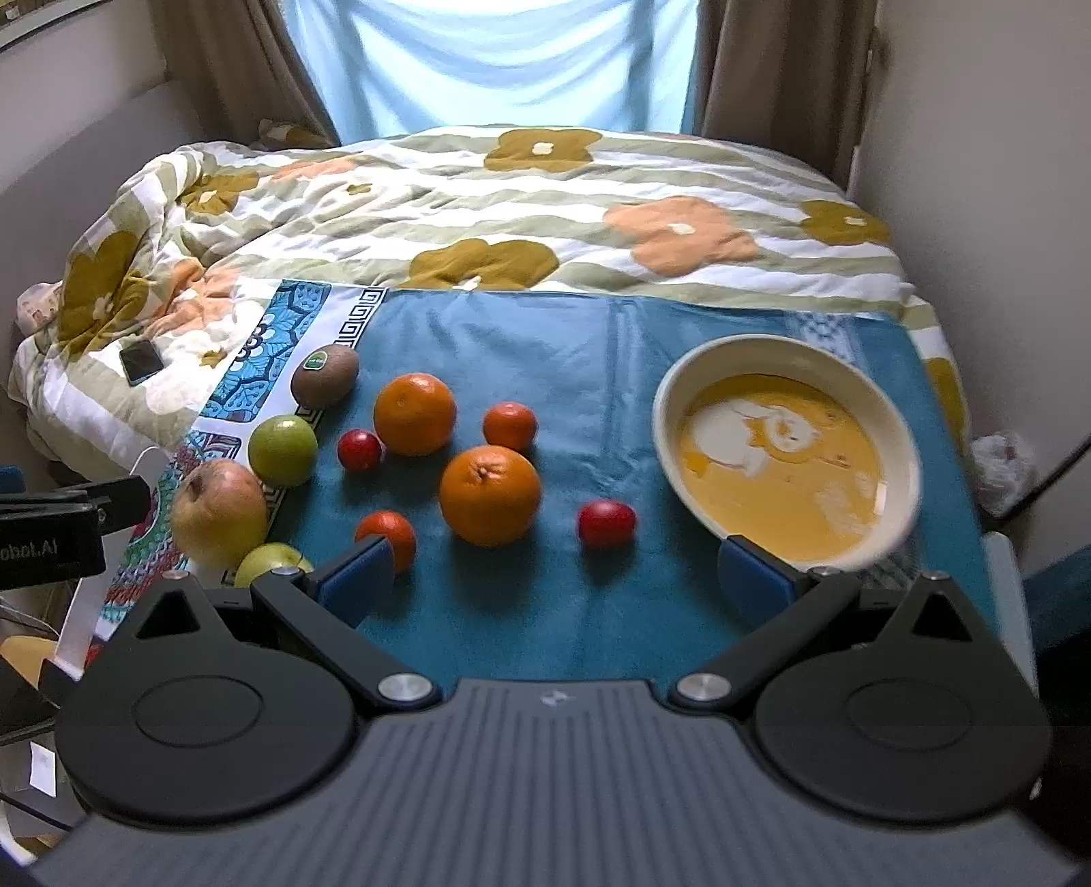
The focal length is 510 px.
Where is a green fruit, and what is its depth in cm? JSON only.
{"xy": [281, 451], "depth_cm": 31.1}
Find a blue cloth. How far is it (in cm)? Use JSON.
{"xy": [532, 608], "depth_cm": 28.5}
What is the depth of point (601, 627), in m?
0.28
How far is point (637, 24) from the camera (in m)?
1.18
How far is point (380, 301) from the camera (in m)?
0.47
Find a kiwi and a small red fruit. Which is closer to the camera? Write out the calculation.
Kiwi: pixel (324, 376), depth ≈ 36.4 cm
Small red fruit: pixel (604, 525), depth ≈ 29.4 cm
Depths: 29.4 < 36.4
Closer to the camera: small red fruit
